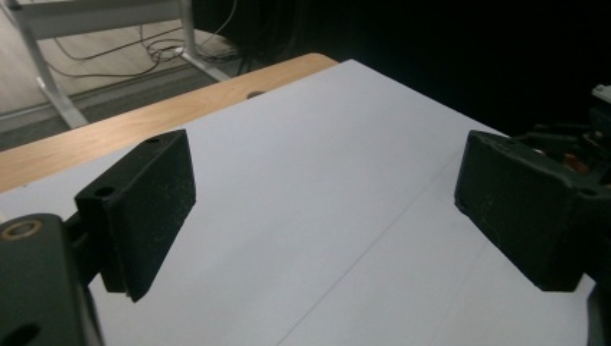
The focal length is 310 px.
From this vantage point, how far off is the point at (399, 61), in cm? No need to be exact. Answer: 131cm.
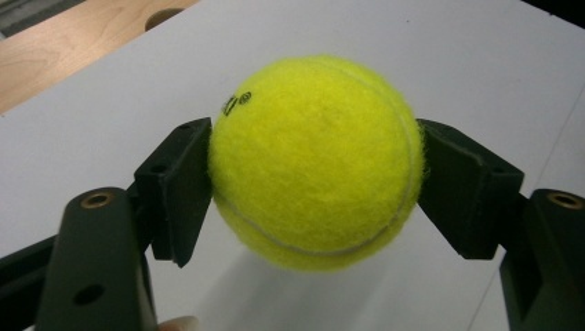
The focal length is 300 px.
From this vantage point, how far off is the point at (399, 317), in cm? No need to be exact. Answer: 15cm.
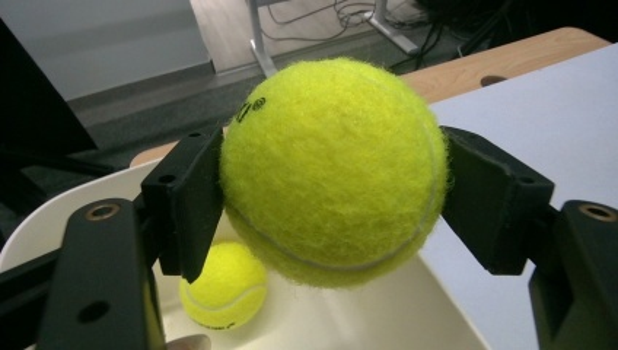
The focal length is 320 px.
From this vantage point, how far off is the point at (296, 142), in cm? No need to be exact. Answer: 8cm.
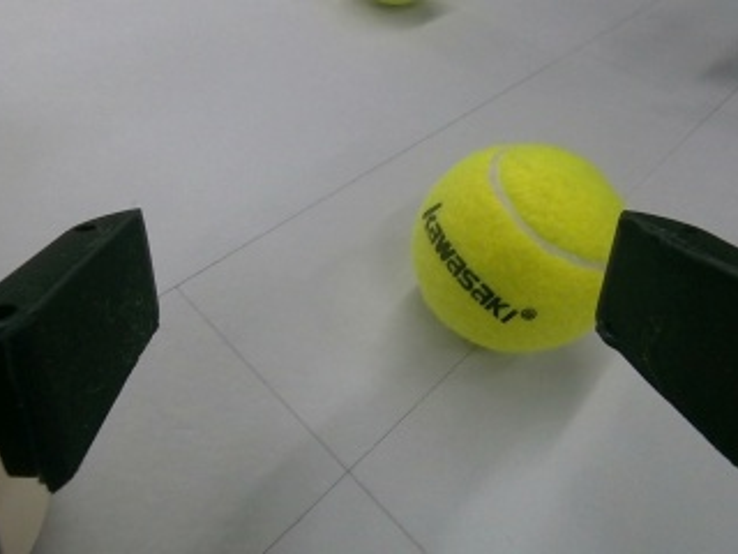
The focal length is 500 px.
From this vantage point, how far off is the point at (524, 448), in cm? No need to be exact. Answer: 15cm.
